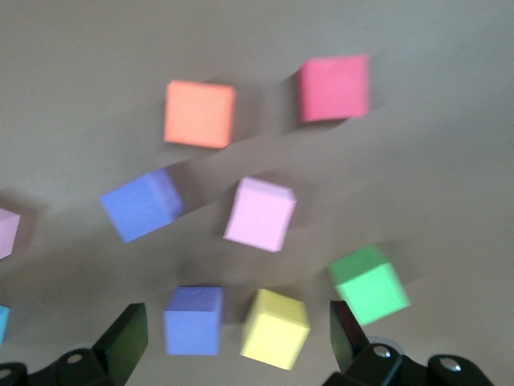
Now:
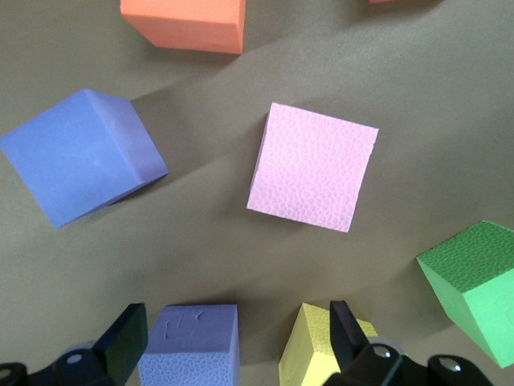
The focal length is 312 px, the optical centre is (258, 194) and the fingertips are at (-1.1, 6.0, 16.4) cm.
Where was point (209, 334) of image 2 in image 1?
[204, 303]
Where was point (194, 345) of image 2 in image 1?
[195, 308]
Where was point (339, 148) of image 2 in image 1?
[275, 208]
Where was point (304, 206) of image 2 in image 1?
[256, 237]
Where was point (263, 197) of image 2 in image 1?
[233, 232]
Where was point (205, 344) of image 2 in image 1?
[201, 308]
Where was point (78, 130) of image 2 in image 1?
[141, 194]
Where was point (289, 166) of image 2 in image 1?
[248, 216]
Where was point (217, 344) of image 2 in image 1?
[208, 309]
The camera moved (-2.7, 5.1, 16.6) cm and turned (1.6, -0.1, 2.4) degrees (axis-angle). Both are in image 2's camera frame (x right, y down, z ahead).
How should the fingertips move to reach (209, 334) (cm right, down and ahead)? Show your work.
Same point in image 1: (204, 303)
Lens distortion: small, but there's too little parallax to triangulate reliably
Depth ≈ 21.8 cm
Right of the camera = (x - centre x) · depth / focal length = (209 - 258) · 21.8 / 312 = -3.4 cm
Down from the camera = (y - centre y) · depth / focal length = (334 - 194) · 21.8 / 312 = 9.8 cm
Offset = (right, down, depth) - fingertips = (-3.4, 9.8, 21.8) - (-1.1, 6.0, 16.4) = (-2.3, 3.8, 5.4) cm
If I closed now, would that point be between the fingertips? no
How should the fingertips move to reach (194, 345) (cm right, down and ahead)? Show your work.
Same point in image 1: (195, 308)
Lens distortion: small
Corrected for the turn = (195, 308) rotated by (-1.6, 0.1, -2.4) degrees = (200, 321)
Shift in y = 321 - 345 = -24 px
Pixels from centre = 321 - 194 = 127 px
Depth = (focal length · move down - pixels from centre · move ahead) / shift = (312 · 5.1 - 127 · 16.6) / (-24) = (1591.2 - 2108.2) / (-24) = -517 / (-24) = 21.5 cm
Right of the camera = (x - centre x) · depth / focal length = (194 - 258) · 21.5 / 312 = -4.4 cm
Down from the camera = (y - centre y) · depth / focal length = (345 - 194) · 21.5 / 312 = 10.4 cm
Offset = (right, down, depth) - fingertips = (-4.4, 10.4, 21.5) - (-1.1, 6.0, 16.4) = (-3.3, 4.4, 5.1) cm
If I closed now, would that point be between the fingertips? no
